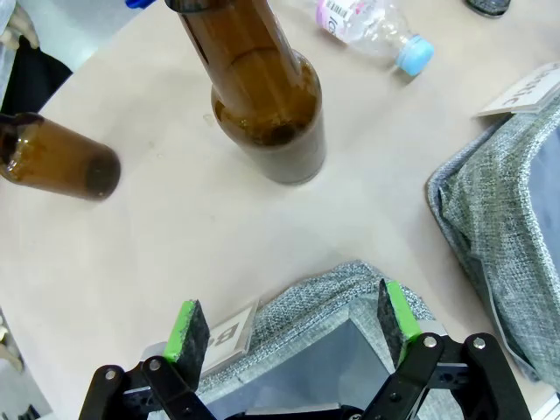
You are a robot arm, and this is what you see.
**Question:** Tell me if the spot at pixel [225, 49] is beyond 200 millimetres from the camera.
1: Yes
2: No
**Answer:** 2

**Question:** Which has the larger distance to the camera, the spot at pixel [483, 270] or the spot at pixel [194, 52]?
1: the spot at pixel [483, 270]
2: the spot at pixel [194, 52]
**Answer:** 2

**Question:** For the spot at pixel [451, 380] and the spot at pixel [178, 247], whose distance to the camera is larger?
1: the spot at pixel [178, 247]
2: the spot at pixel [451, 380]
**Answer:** 1

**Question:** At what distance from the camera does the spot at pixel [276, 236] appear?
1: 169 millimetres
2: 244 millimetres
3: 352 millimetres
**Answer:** 2

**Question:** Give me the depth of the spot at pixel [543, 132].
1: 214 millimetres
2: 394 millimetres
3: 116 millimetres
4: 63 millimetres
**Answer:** 3

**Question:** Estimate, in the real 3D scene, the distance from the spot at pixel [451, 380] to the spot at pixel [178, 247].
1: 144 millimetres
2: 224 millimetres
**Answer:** 2

